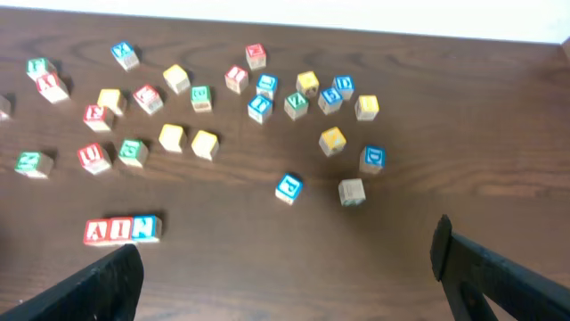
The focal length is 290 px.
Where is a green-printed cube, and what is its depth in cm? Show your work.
Position in the image: (200, 97)
Edges: (199, 87), (202, 111)
Size in pixels = sqrt((202 - 199)^2 + (111 - 87)^2) = 24 px
Physical size ≈ 4.1 cm
Distance from the camera = focal length * physical size / size in pixels = 290 * 4.1 / 24 = 49.5 cm
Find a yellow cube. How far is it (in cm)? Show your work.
Position in the image: (205, 143)
Edges: (192, 140), (217, 149)
Size in pixels = sqrt((217 - 192)^2 + (149 - 140)^2) = 27 px
Physical size ≈ 3.9 cm
Distance from the camera = focal length * physical size / size in pixels = 290 * 3.9 / 27 = 41.9 cm
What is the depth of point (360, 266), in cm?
41.5
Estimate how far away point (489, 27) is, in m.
0.593
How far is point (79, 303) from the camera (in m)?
0.065
